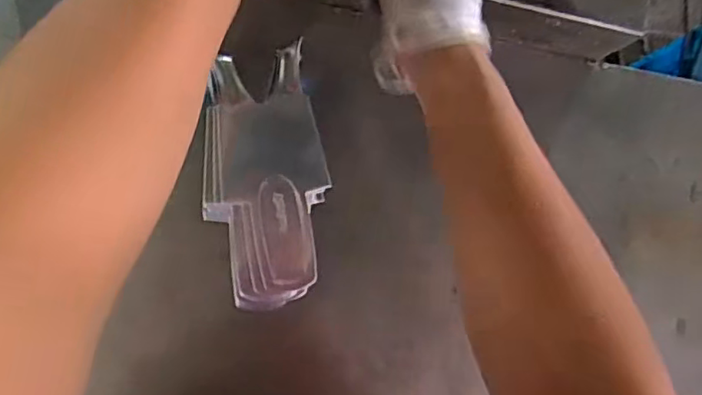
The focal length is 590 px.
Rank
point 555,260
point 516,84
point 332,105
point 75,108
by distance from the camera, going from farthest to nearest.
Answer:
point 516,84, point 332,105, point 555,260, point 75,108

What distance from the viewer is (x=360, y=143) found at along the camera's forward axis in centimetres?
48.2

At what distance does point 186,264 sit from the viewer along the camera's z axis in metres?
0.436

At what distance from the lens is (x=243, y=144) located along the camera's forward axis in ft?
1.345

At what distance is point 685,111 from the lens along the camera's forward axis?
50.7 centimetres

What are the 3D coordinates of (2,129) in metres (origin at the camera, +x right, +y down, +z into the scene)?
(-0.115, -0.022, 0.196)

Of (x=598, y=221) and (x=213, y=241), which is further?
(x=598, y=221)

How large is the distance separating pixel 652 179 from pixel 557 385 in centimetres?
29.4

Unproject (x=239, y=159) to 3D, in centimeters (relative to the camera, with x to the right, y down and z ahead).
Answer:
(-7.7, -2.6, 41.1)

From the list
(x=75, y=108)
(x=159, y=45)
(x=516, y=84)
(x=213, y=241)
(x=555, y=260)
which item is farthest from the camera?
(x=516, y=84)

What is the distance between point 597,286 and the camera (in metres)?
0.276

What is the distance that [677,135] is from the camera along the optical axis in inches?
19.78

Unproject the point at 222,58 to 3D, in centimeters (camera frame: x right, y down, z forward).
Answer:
(-8.8, -9.6, 40.9)

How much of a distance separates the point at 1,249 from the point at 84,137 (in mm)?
47

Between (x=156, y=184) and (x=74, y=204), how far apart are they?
4.0 centimetres

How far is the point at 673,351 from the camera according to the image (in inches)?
19.07

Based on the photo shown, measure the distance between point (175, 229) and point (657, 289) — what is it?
38.7 cm

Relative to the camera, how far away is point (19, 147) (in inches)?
7.74

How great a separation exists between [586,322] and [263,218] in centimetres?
22.7

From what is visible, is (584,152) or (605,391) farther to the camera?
(584,152)

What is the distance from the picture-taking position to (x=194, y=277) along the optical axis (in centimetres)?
43.9

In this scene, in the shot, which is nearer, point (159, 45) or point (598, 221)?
point (159, 45)

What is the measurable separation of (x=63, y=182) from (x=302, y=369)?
11.47 inches
